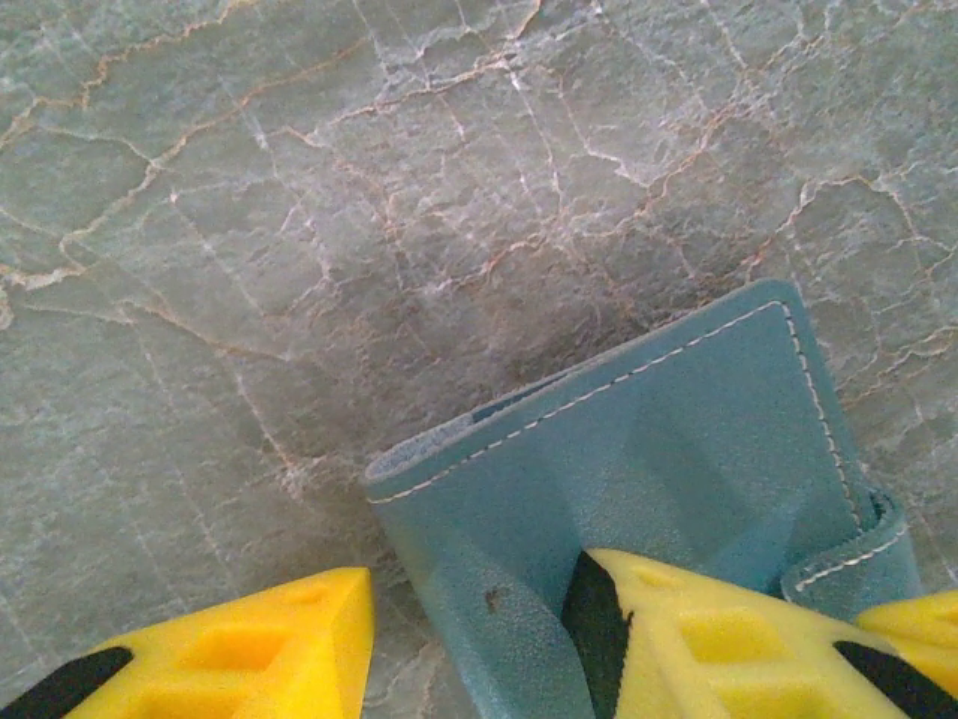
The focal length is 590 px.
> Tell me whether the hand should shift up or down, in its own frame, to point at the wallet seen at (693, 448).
up
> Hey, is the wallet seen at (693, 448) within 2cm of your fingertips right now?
no
